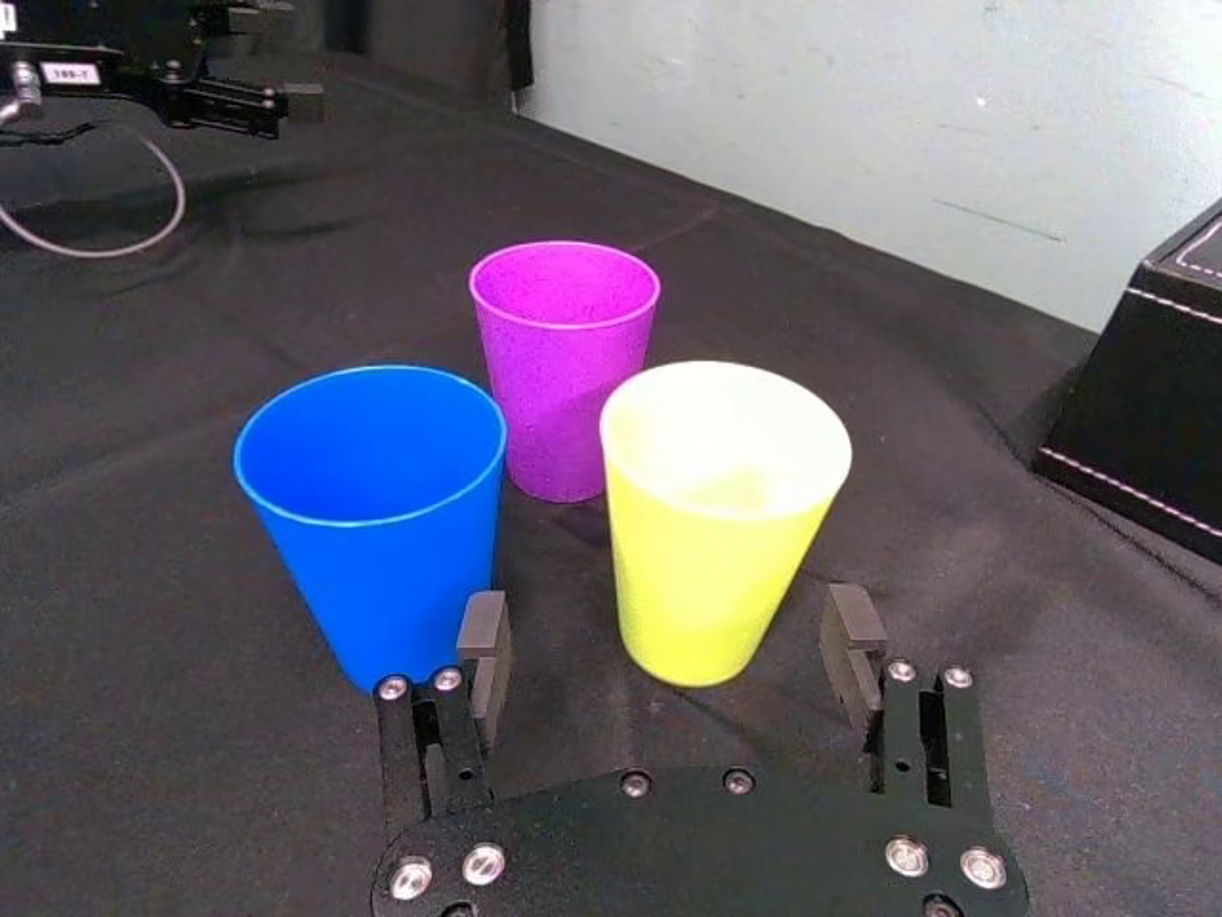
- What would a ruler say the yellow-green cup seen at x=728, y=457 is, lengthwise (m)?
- 0.088 m
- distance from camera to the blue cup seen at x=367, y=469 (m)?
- 0.220 m
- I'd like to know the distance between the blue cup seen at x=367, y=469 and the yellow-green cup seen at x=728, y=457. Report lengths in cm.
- 10.7 cm
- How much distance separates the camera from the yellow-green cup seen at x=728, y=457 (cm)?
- 22.7 cm
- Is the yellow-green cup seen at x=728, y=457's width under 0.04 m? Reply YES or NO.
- NO
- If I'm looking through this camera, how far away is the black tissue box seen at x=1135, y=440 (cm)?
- 28.5 cm
